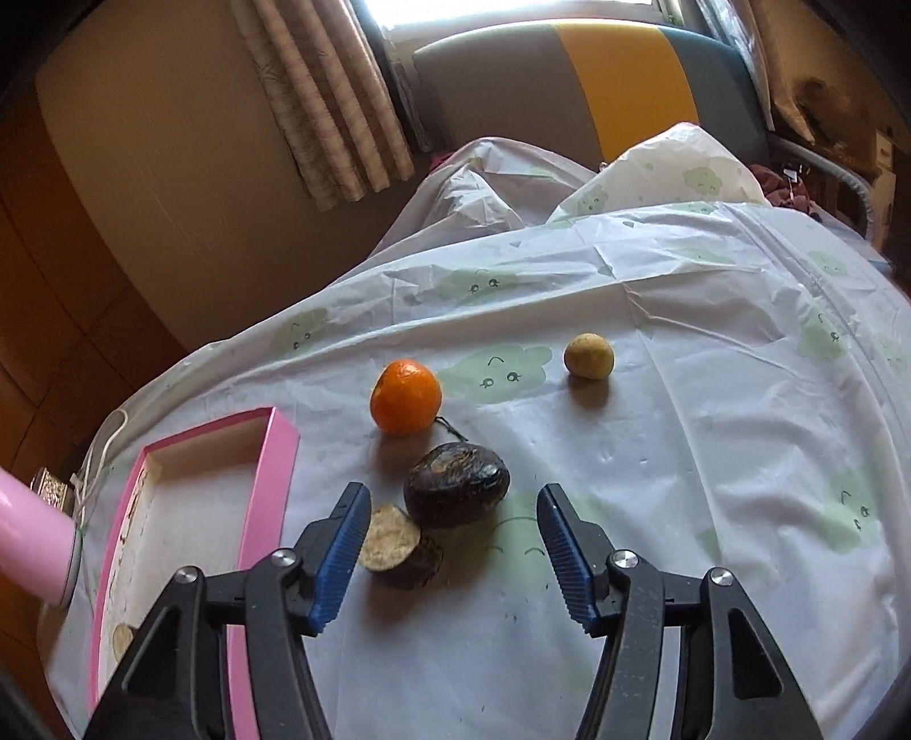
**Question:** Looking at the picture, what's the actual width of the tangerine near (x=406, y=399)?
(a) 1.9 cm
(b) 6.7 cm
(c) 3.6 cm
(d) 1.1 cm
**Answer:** c

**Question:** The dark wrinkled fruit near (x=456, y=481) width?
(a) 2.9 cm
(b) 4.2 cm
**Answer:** b

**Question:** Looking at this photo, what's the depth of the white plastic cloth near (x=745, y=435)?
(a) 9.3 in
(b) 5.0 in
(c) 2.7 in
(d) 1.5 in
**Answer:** b

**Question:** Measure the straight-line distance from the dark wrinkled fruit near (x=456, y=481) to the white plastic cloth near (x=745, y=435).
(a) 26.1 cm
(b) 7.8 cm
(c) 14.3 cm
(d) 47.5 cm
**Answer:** c

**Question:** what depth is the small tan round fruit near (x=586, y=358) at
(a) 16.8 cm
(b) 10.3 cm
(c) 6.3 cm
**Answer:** a

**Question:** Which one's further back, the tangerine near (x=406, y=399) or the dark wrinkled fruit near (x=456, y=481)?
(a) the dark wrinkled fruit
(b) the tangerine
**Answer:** b

